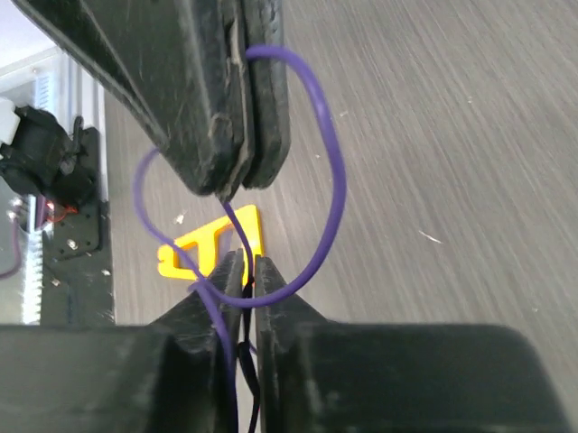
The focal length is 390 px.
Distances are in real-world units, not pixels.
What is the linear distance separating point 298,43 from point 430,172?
266 millimetres

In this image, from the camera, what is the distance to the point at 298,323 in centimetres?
8.2

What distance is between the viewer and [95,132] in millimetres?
561

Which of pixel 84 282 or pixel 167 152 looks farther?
pixel 84 282

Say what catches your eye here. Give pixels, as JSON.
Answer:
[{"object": "thin purple cable", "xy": [338, 170]}, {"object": "thin black cable", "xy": [242, 362]}]

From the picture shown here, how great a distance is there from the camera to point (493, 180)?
1.435 feet

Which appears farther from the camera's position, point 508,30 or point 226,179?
point 508,30

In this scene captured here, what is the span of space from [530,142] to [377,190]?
170mm

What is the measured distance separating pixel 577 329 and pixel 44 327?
452 mm

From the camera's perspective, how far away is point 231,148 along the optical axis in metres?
0.068

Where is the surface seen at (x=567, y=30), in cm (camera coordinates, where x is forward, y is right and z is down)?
(49.0, 32.8, -22.1)

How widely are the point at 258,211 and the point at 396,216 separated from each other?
0.158 m

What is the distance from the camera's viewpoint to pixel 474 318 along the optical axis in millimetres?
391

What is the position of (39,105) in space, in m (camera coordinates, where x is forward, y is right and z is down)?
(0.606, -0.412, -0.183)

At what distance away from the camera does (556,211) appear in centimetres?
41.5

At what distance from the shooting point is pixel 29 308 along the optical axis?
1.555ft

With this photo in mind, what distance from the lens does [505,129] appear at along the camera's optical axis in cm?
45.7
